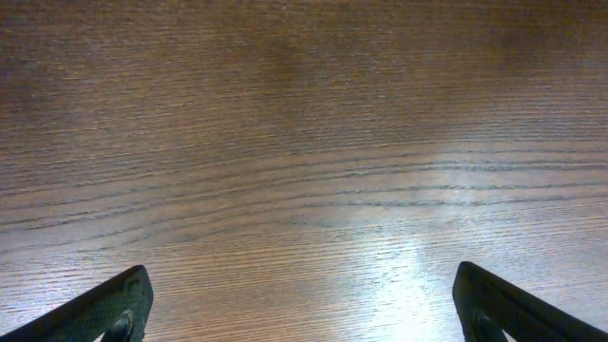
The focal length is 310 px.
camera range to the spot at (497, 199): 179 mm
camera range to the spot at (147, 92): 128 mm
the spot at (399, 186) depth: 165 mm
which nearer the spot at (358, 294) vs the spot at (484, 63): the spot at (484, 63)
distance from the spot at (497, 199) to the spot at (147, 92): 192 mm
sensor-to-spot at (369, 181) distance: 160 mm
